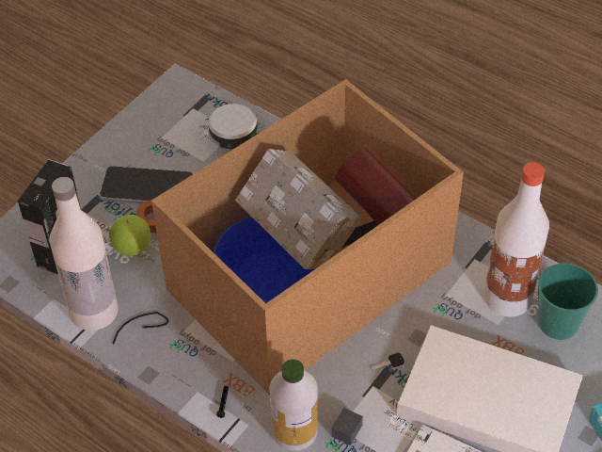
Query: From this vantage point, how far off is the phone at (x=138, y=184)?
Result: 6.9 feet
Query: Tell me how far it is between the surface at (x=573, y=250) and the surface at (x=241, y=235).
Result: 4.3 feet
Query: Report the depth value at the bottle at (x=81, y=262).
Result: 5.8 feet
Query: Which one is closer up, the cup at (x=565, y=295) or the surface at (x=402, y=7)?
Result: The cup at (x=565, y=295)
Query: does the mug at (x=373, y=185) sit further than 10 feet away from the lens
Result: No
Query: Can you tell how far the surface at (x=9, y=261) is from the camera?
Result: 6.6 feet
